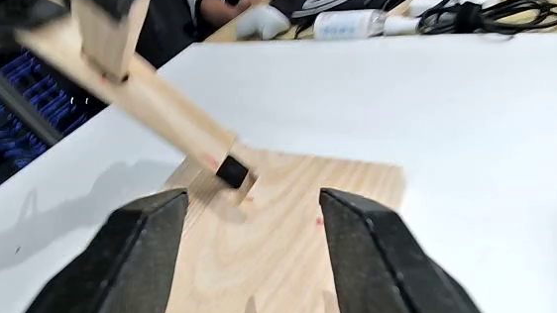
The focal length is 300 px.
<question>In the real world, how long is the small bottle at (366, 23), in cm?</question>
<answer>13.7</answer>
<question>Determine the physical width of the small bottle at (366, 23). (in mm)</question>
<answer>35</answer>
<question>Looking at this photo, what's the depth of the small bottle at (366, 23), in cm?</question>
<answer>40.4</answer>
